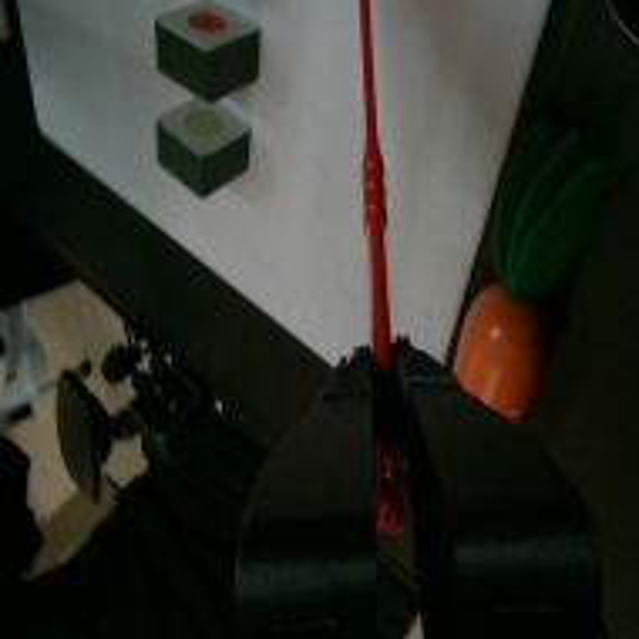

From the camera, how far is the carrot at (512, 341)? 8.1in, roughly.
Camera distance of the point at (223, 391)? About 17.3in.
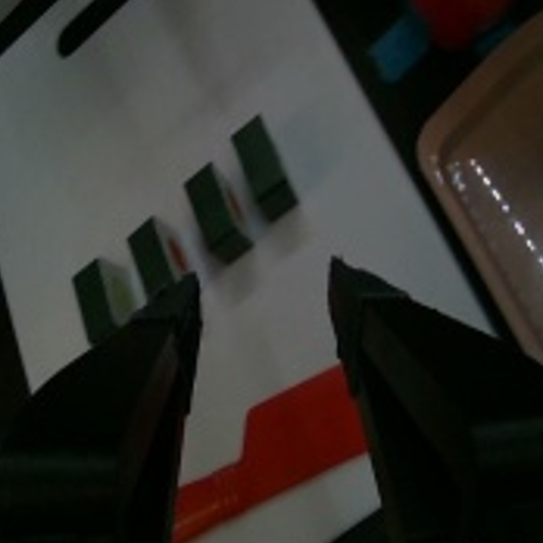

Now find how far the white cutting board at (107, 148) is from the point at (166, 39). They're about 3.0in apart.
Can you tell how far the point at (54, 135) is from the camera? The depth is 14.7in.
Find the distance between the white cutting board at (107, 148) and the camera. Maybe 14.1in.
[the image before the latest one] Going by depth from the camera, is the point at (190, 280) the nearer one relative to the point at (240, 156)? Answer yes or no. no
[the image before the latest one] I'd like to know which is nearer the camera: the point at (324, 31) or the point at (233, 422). The point at (324, 31), by the look of it.
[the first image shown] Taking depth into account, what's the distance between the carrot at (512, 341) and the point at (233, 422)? It comes to 11.2in.
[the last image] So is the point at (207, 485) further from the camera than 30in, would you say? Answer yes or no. no
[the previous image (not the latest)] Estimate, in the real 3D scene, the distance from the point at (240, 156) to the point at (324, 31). Around 3.1in.
